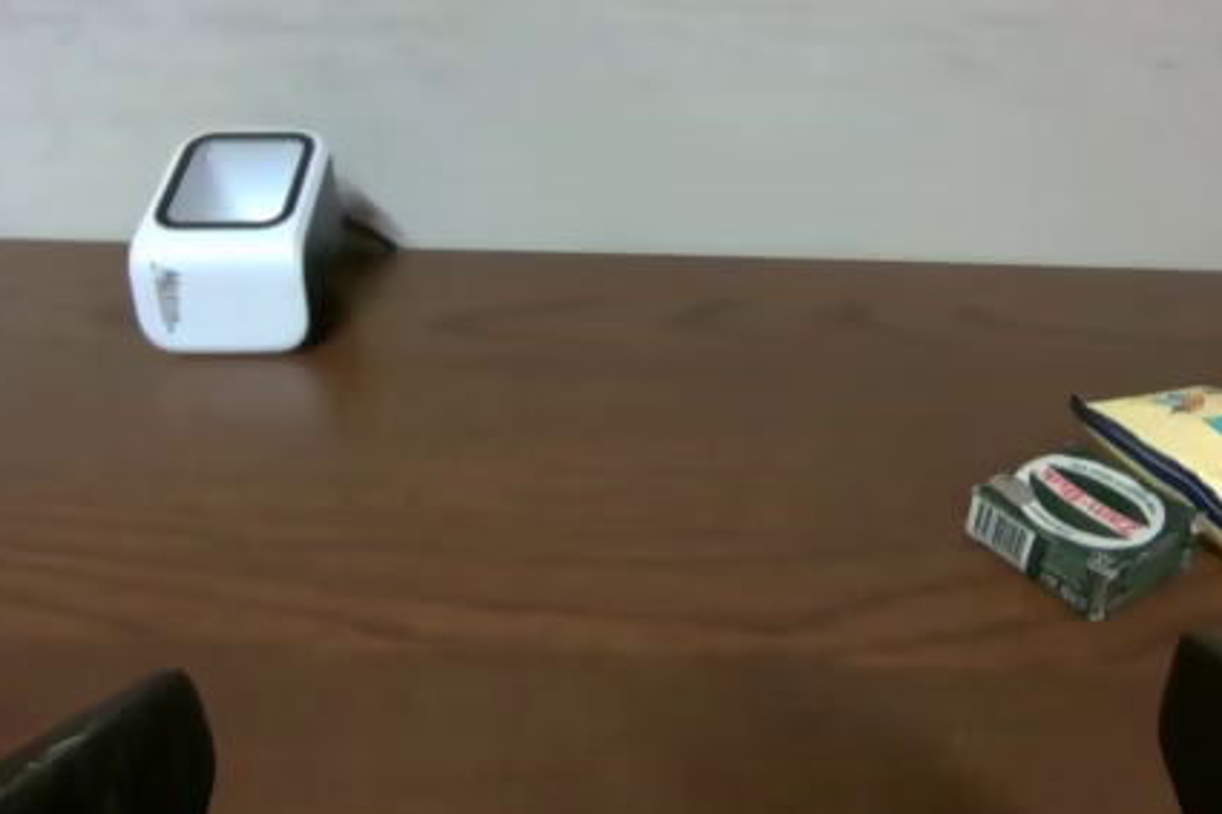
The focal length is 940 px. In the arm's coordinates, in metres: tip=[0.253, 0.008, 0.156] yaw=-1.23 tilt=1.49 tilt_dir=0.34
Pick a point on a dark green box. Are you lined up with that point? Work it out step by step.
Dark green box: pixel (1065, 516)
Spot straight below the gripper: below the image
Gap right in the image ~ 0.153 m
Gap up in the image ~ 0.222 m
Image right, in the arm's axes = (cos(yaw), sin(yaw)) = (cos(-1.23), sin(-1.23)) = (0.334, -0.942)
Image up, in the arm's axes = (-sin(yaw), cos(yaw)) = (0.942, 0.334)
Move = gap right * image right + gap up * image up = 0.153 * (0.334, -0.942) + 0.222 * (0.942, 0.334) = (0.260, -0.070) m
Goal = tip + move = (0.253, 0.008) + (0.260, -0.070) = (0.513, -0.062) m
Length of the move = sqrt(0.260**2 + (-0.070)**2) = 0.269 m
Lined up (within 0.02 m)? 0.269 >= 0.02, so no
